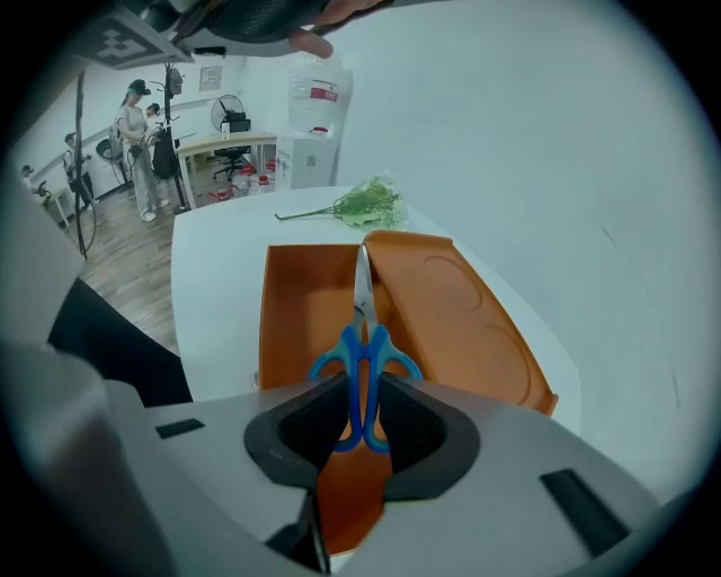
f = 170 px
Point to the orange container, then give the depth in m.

[444, 317], 0.149 metres

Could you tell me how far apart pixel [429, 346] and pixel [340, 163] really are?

It comes to 1.083 metres.

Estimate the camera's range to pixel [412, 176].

Approximately 0.615 metres.

